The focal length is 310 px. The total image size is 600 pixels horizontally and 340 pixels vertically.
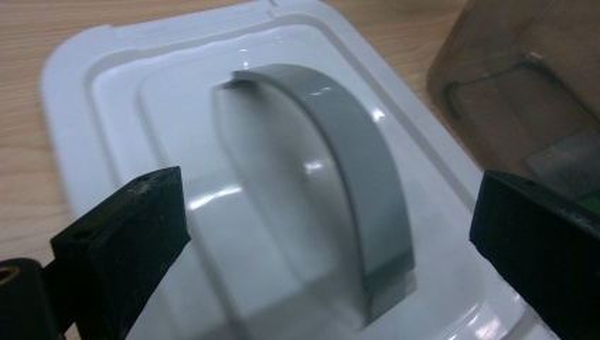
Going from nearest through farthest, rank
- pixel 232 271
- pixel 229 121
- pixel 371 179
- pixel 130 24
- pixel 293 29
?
pixel 371 179 < pixel 232 271 < pixel 229 121 < pixel 130 24 < pixel 293 29

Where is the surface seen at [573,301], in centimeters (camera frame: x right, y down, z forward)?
(5.6, 2.7, 6.3)

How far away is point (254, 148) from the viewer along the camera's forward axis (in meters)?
0.152

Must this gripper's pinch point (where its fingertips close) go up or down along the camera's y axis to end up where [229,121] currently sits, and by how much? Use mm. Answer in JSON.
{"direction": "up", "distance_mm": 33}

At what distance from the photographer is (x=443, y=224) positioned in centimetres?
15.0

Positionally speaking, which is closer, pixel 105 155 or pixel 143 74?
pixel 105 155

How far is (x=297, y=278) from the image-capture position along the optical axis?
0.418 ft

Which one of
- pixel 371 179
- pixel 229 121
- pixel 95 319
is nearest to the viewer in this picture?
pixel 95 319

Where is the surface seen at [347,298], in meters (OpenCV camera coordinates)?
(0.020, 0.053, 0.127)

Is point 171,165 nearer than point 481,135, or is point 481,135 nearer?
point 171,165

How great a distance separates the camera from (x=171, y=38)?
176mm

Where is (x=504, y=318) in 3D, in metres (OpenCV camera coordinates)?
(0.089, 0.065, 0.133)

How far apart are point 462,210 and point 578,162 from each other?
9.7 cm

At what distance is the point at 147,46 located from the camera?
0.559 feet

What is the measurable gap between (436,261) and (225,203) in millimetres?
100

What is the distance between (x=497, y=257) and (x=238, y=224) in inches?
3.73

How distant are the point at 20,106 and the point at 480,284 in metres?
0.226

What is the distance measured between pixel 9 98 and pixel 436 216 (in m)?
0.210

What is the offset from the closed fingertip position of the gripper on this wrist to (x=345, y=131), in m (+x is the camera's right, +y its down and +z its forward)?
(0.006, -0.021, -0.010)

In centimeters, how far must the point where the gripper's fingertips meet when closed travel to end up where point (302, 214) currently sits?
3.1

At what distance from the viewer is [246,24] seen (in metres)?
0.193

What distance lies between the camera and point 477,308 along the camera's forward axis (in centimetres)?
13.4

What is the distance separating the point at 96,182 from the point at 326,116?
102 millimetres

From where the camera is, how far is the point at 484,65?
0.713ft

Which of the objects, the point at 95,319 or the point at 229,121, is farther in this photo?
the point at 229,121

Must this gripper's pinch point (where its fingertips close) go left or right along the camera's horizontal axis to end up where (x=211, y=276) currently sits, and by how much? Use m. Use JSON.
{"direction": "left", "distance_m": 0.045}

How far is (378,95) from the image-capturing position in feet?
0.604
